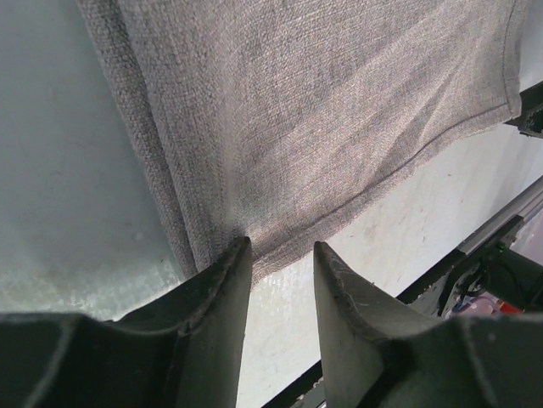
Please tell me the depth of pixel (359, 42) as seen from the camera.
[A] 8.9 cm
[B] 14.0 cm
[B] 14.0 cm
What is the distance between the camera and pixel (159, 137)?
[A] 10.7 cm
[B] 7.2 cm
[A] 10.7 cm
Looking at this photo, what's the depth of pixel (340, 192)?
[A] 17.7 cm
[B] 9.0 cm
[A] 17.7 cm
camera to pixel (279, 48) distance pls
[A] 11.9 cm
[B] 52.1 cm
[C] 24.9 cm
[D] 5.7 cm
[A] 11.9 cm
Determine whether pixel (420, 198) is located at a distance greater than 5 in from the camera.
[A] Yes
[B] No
[A] Yes
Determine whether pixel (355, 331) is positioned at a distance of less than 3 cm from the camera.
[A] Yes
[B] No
[B] No
